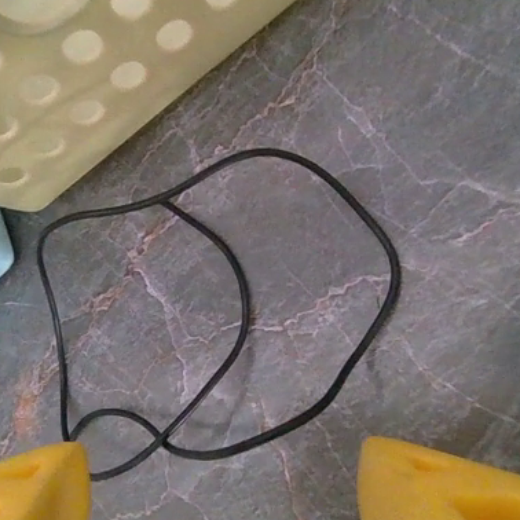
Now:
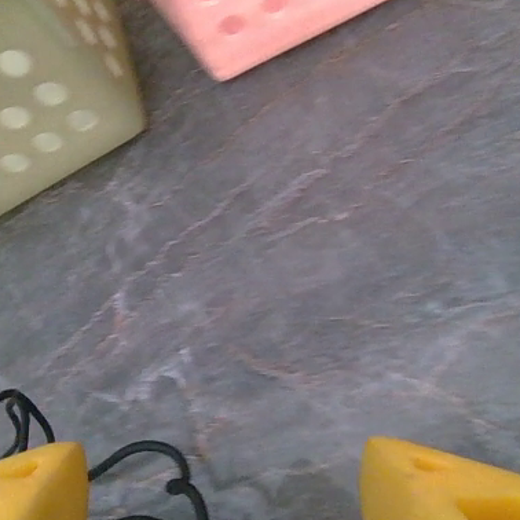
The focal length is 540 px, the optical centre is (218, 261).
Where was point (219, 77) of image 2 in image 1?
out of view
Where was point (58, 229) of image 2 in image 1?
out of view
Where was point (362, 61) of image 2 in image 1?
out of view
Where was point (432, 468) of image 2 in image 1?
on the gripper
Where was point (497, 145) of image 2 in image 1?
out of view
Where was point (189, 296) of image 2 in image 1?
out of view
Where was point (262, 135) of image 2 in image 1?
out of view
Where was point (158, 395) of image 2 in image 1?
out of view
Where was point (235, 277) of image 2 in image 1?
out of view
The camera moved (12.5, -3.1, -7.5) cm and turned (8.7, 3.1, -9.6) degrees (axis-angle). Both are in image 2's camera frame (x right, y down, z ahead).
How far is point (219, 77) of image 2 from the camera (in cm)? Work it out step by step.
In image 1: out of view, so can't triangulate
Depth by eye: about 18.2 cm
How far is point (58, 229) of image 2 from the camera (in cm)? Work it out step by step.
In image 1: out of view, so can't triangulate
Depth by eye: about 19.9 cm
